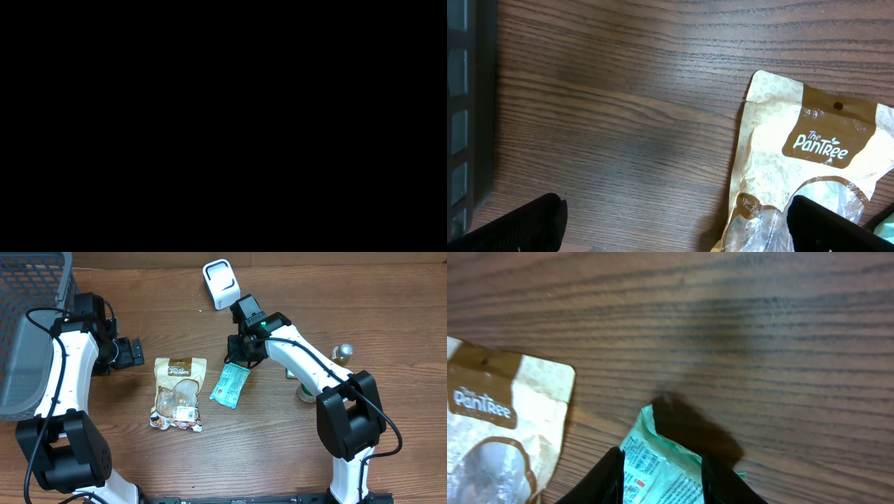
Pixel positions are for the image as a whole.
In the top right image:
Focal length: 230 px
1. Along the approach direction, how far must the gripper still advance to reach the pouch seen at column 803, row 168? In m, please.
About 0.09 meters, forward only.
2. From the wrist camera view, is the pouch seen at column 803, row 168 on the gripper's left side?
no
